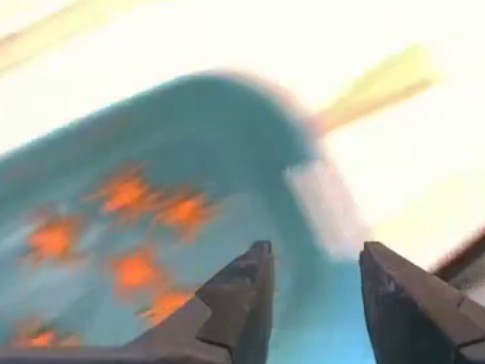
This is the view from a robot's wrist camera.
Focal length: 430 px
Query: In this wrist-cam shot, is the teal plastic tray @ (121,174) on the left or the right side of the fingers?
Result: left
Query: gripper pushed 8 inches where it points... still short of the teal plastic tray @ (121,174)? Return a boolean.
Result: false
